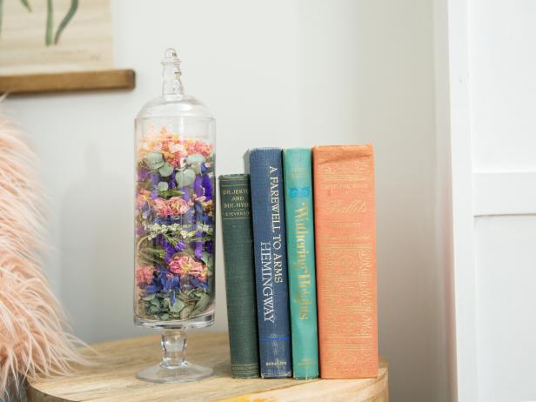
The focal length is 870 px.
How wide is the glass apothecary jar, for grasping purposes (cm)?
7.5 cm
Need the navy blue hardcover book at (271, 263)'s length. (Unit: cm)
21.3 cm
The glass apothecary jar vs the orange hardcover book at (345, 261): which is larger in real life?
The glass apothecary jar
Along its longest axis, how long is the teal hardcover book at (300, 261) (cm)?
21.2 cm
